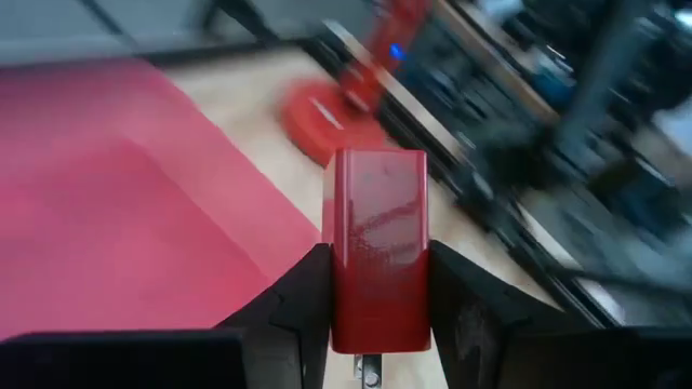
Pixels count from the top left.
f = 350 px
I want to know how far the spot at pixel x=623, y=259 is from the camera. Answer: 314.7 centimetres
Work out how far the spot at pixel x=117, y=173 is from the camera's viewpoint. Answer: 26.1 centimetres
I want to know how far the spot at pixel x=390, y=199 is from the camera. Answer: 9.8 centimetres
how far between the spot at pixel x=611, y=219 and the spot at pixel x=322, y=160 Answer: 375.7 centimetres
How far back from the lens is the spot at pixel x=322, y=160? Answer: 40.4 centimetres
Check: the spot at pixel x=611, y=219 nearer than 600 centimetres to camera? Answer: Yes
